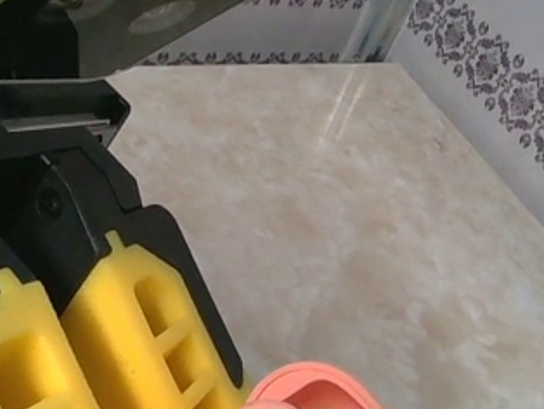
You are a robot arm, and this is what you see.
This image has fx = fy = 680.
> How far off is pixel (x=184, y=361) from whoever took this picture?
about 125 mm
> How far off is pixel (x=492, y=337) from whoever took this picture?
about 557 mm
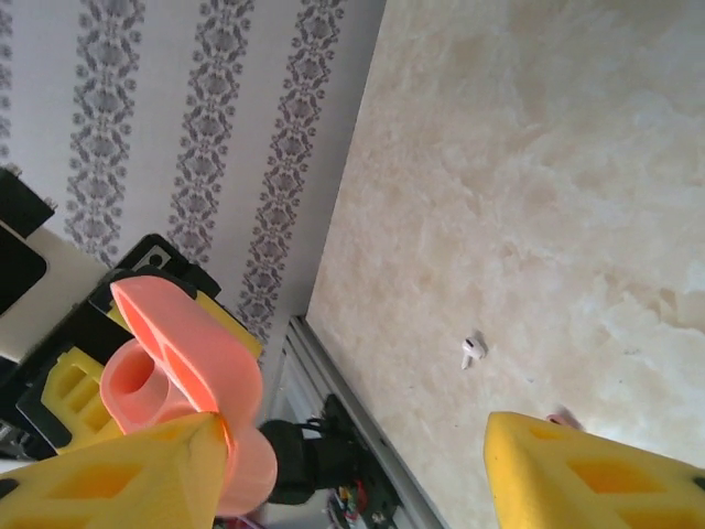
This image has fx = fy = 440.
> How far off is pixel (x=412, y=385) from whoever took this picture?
about 481 mm
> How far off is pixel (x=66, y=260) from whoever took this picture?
about 181 mm
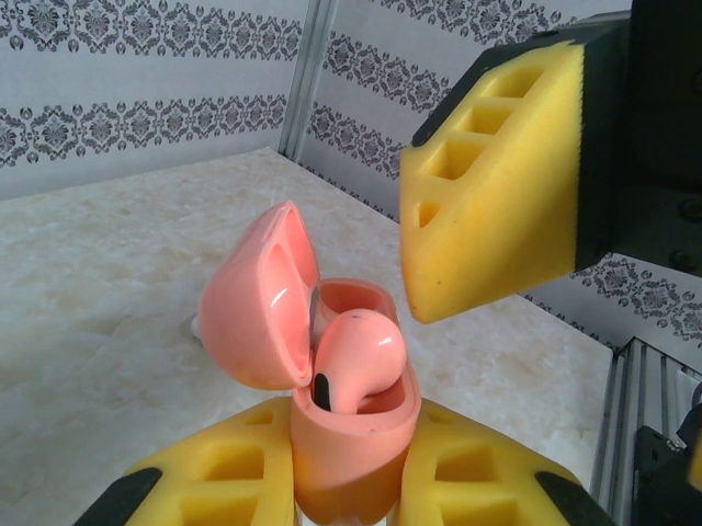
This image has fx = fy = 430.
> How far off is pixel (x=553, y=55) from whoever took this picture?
about 91 mm
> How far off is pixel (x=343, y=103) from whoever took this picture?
about 831 mm
